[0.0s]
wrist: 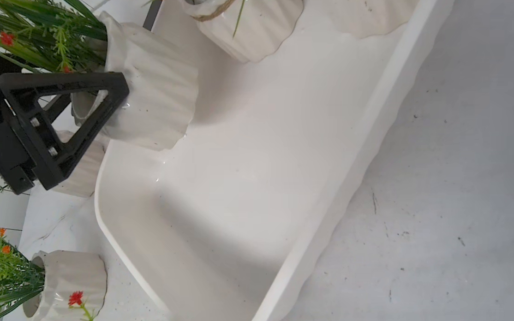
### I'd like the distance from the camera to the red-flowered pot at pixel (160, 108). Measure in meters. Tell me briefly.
0.249 m, roughly.

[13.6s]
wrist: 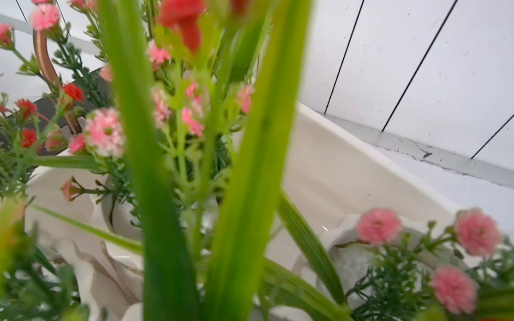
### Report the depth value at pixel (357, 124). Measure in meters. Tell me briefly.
It's roughly 0.334 m from the lens.

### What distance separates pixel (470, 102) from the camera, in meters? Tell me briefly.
0.286 m.

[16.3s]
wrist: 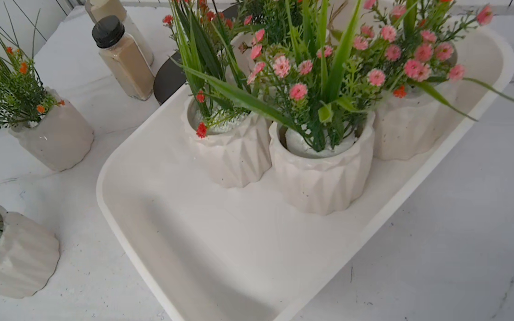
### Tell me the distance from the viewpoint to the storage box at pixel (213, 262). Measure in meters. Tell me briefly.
Roughly 0.318 m from the viewpoint.

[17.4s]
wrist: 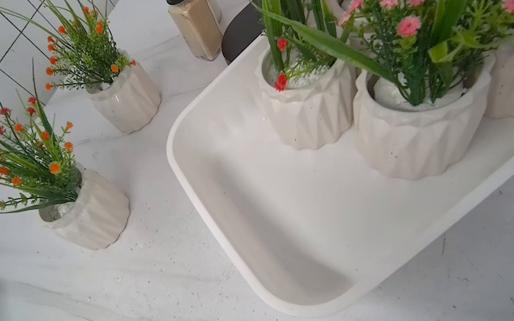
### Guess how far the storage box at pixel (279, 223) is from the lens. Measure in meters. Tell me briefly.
About 0.325 m from the camera.

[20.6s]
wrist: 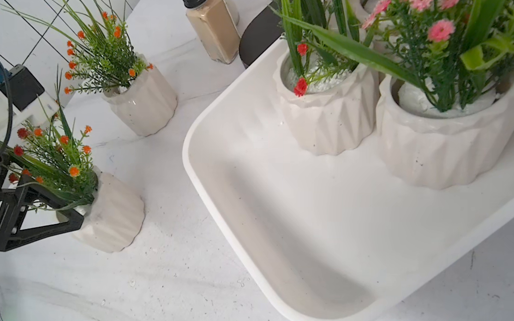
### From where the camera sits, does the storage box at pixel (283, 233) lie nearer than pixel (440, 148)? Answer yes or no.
no

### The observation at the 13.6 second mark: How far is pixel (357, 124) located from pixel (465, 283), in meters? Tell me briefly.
Estimated: 0.263 m.

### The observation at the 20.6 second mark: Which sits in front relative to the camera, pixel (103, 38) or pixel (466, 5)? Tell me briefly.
Pixel (466, 5), I think.

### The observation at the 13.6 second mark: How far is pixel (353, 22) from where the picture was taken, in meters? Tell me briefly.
Around 0.278 m.

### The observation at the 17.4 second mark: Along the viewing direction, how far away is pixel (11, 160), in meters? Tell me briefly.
Roughly 0.294 m from the viewpoint.

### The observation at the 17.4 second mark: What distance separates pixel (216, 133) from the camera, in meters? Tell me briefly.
Its depth is about 0.380 m.

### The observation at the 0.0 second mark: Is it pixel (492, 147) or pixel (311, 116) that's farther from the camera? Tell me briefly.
Pixel (311, 116), I'd say.

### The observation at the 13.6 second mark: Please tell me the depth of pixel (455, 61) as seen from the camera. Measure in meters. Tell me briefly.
Close to 0.272 m.

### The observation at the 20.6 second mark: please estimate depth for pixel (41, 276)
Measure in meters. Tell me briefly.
0.417 m or so.

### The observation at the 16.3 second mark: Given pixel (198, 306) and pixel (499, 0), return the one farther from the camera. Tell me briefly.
My answer is pixel (499, 0).

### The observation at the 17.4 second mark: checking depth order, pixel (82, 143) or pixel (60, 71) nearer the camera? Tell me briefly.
Pixel (60, 71) is closer to the camera.

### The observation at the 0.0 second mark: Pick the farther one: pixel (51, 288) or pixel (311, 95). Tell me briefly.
The farther one is pixel (51, 288).

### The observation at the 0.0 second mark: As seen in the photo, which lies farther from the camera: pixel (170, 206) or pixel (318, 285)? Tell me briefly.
Pixel (170, 206) is further away.

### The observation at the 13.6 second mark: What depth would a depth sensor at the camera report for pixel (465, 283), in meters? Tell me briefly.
Maybe 0.082 m.

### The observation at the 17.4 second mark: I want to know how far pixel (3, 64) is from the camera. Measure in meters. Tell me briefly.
That's 0.602 m.

